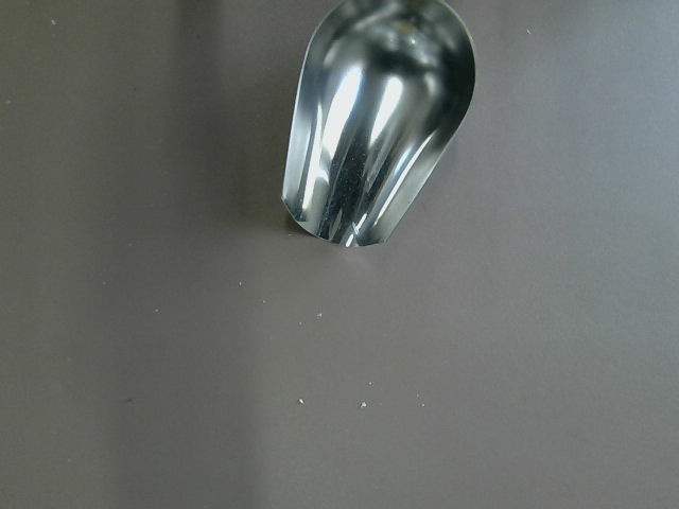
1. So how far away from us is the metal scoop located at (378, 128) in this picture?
about 11.4 inches
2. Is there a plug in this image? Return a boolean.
false
